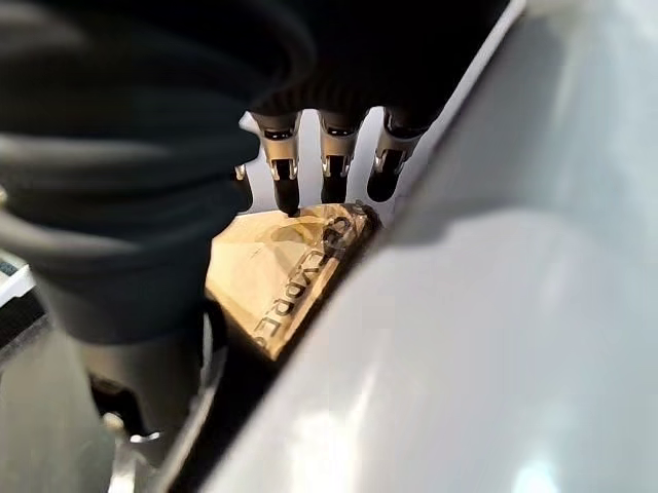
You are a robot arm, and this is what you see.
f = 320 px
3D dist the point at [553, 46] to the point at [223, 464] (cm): 16.1
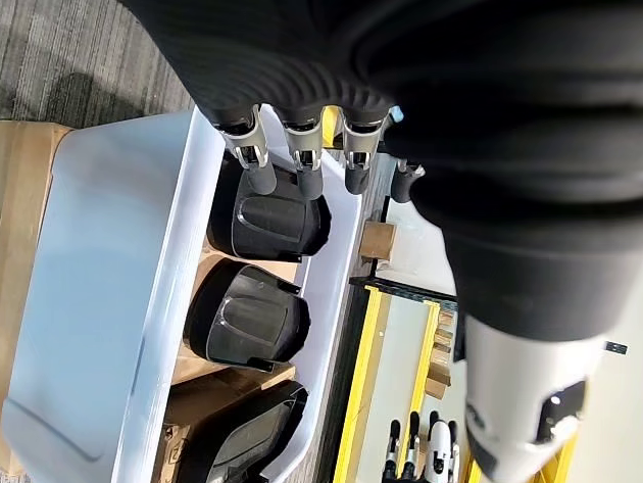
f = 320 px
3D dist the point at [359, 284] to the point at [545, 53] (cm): 154.0
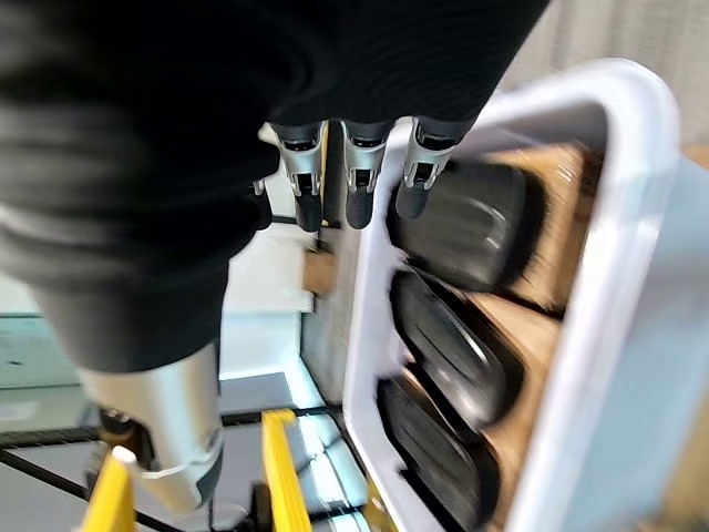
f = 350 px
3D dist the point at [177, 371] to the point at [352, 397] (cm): 58.5
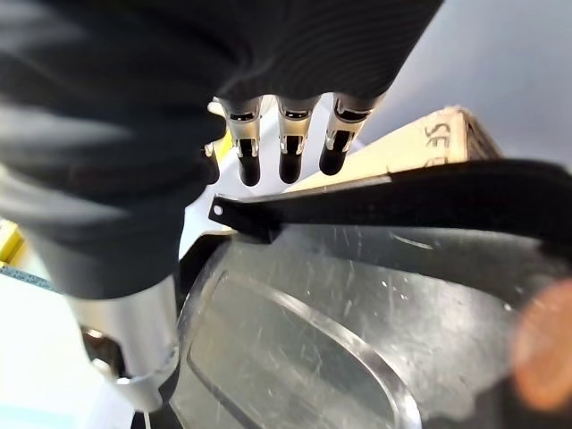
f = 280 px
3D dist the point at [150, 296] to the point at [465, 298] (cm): 11.5
